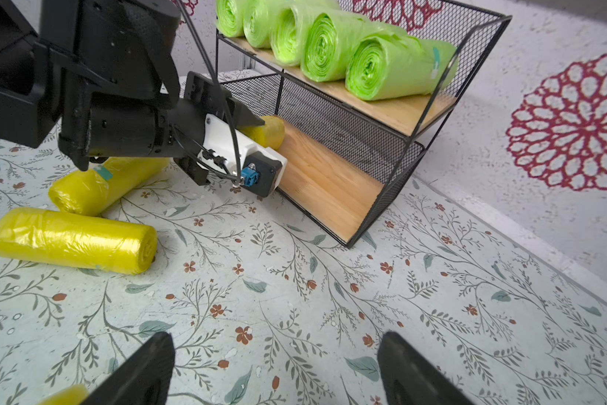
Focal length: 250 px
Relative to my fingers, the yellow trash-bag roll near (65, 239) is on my left.
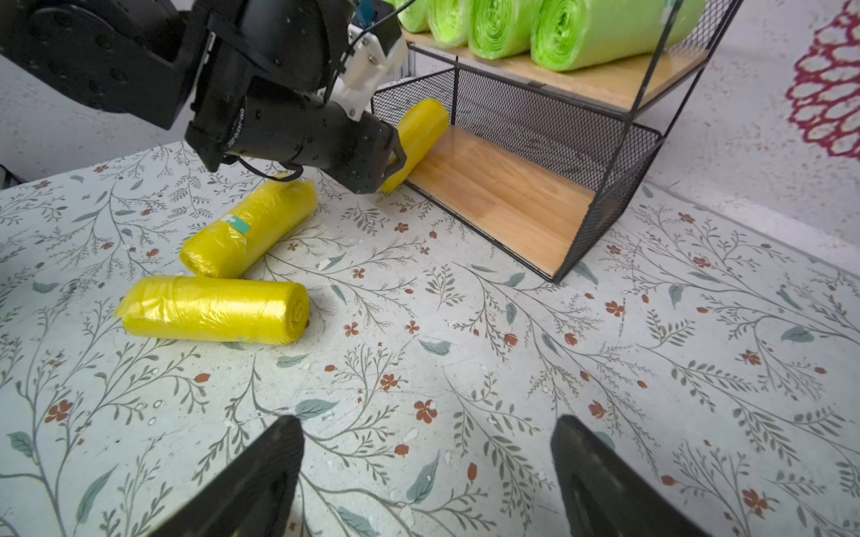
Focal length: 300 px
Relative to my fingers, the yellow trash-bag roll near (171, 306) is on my left.
